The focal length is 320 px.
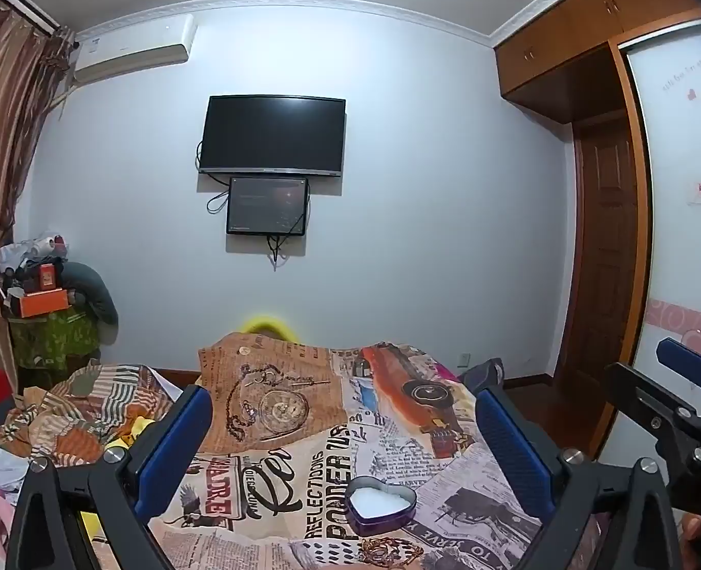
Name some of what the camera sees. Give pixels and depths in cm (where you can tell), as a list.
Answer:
- pocket watch (281, 409): 73.3 cm
- cluttered stand (51, 317)
- printed cloth (292, 481): 43.6 cm
- wooden door (603, 287): 157.2 cm
- purple heart-shaped tin (381, 504): 34.9 cm

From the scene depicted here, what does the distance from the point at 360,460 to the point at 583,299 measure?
6.768 feet

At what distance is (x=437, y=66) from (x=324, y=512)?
2.182 metres

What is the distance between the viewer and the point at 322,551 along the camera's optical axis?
0.887ft

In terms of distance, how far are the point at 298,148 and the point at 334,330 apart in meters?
0.977

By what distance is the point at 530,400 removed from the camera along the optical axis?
182.3 centimetres

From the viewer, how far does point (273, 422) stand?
0.693 meters

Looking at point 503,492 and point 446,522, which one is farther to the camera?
point 503,492

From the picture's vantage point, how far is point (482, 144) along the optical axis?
1.712 meters

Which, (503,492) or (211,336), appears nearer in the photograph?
(503,492)

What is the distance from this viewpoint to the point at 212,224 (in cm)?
149.7

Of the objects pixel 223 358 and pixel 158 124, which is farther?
pixel 158 124

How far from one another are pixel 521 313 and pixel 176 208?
2223 mm

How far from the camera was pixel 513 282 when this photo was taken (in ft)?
6.185

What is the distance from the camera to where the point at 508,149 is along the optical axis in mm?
1749

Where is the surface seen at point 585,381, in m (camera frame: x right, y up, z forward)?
(1.620, -0.637, 1.644)

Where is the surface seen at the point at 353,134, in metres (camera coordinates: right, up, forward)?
(0.020, 0.812, 1.569)

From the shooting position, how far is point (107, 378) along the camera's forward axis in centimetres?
87.2
